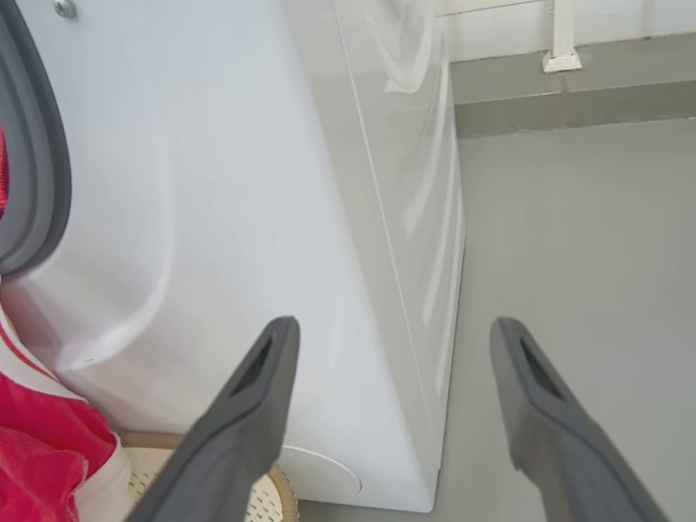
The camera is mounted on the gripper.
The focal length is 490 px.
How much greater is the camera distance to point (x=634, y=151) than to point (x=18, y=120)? roughly 59.4cm
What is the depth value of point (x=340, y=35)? roughly 21.9cm
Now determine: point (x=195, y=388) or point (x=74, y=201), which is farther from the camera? point (x=195, y=388)
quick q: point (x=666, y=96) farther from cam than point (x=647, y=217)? yes
